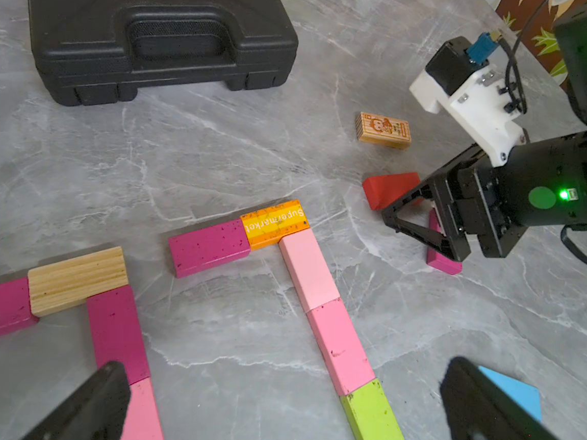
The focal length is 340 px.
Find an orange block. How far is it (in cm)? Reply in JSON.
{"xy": [274, 224], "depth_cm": 29.7}
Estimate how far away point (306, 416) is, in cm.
25.0
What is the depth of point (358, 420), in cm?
24.3
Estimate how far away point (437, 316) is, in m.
0.31
